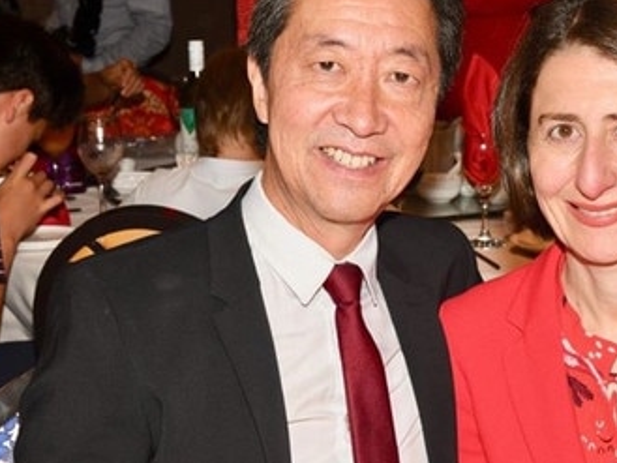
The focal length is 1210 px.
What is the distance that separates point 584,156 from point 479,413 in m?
0.39

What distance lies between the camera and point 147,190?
2.96 m

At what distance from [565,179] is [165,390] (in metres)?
0.59

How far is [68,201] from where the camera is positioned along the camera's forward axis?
3.58 m

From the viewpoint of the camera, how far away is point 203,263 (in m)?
1.60

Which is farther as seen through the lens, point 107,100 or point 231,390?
point 107,100

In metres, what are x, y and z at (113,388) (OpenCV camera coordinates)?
(-0.23, 0.19, 1.46)

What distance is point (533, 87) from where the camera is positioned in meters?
1.68

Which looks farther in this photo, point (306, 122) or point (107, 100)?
point (107, 100)

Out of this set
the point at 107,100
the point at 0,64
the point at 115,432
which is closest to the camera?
the point at 115,432

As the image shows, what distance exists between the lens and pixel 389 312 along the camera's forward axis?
173cm

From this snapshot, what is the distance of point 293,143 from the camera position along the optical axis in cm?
161

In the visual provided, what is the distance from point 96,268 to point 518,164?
2.16ft

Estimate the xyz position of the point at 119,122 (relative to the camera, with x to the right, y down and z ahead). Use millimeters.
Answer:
(-641, -370, 4165)

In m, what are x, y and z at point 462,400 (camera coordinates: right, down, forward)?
(0.22, 0.24, 1.71)

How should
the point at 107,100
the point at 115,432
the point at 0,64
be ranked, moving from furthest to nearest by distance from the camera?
1. the point at 107,100
2. the point at 0,64
3. the point at 115,432

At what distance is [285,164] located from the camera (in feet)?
5.30

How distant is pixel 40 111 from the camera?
3.01 m

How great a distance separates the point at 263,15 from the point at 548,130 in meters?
0.42

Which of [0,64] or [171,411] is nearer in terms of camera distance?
[171,411]

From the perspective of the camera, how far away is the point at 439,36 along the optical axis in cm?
166

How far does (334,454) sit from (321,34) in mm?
550

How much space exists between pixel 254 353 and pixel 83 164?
6.89ft
